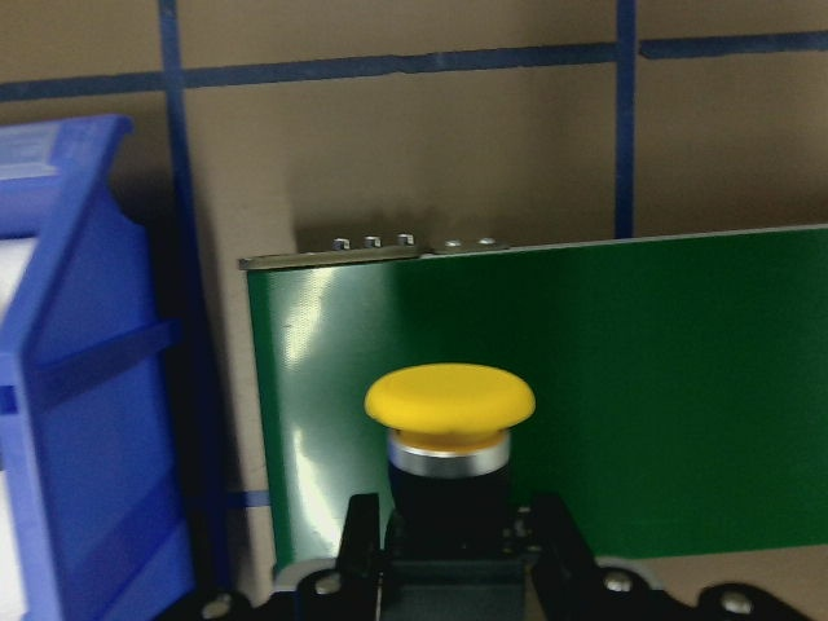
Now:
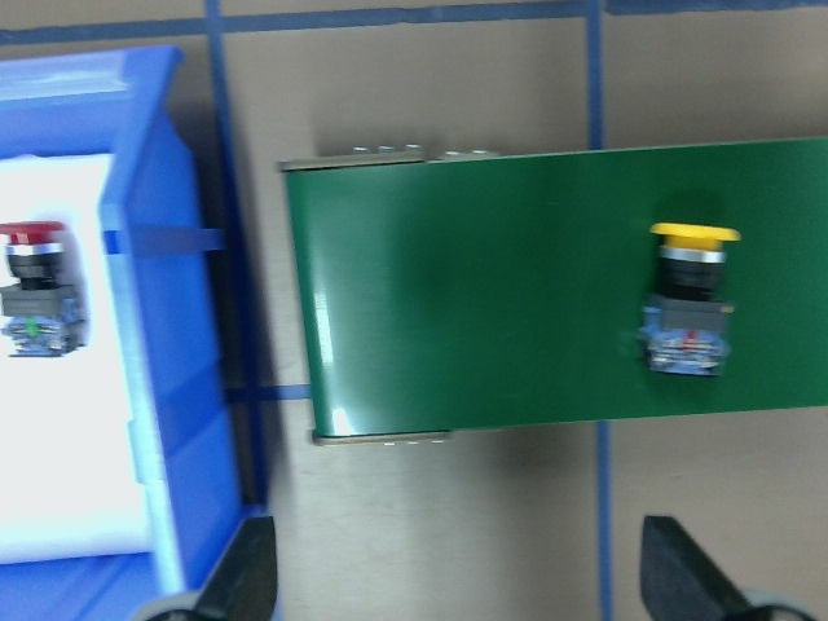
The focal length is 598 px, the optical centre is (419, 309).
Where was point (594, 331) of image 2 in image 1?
hidden
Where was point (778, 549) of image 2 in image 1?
out of view
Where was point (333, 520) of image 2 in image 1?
out of view
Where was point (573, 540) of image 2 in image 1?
out of view
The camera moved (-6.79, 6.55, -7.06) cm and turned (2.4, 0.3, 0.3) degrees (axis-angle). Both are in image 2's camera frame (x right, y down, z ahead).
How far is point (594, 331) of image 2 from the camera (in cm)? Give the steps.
Same point in image 1: hidden, so can't triangulate
Depth by eye ≈ 32.6 cm
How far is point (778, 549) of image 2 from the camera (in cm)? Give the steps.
Same point in image 1: out of view, so can't triangulate
Depth by eye ≈ 42.1 cm
